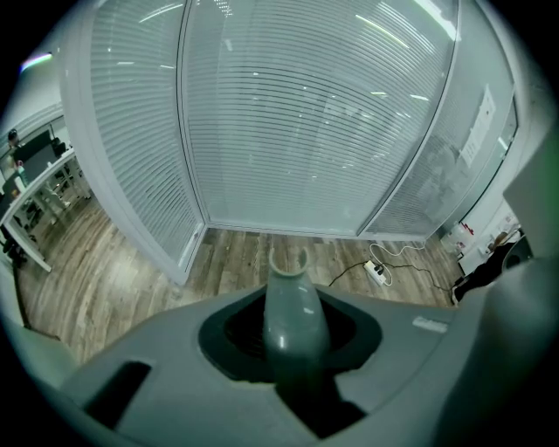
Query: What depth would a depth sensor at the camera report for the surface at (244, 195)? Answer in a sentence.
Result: The estimated depth of the surface at (244, 195) from the camera is 867 millimeters.
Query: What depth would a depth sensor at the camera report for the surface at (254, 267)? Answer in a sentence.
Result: The estimated depth of the surface at (254, 267) from the camera is 865 millimeters.
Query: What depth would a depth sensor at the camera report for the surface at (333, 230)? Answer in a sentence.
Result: The estimated depth of the surface at (333, 230) from the camera is 1150 millimeters.
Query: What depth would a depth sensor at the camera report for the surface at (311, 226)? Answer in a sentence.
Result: The estimated depth of the surface at (311, 226) from the camera is 1107 millimeters.
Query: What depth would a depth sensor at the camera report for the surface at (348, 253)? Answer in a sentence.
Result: The estimated depth of the surface at (348, 253) from the camera is 1071 millimeters.
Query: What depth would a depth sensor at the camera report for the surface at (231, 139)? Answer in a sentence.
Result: The estimated depth of the surface at (231, 139) from the camera is 603 millimeters.
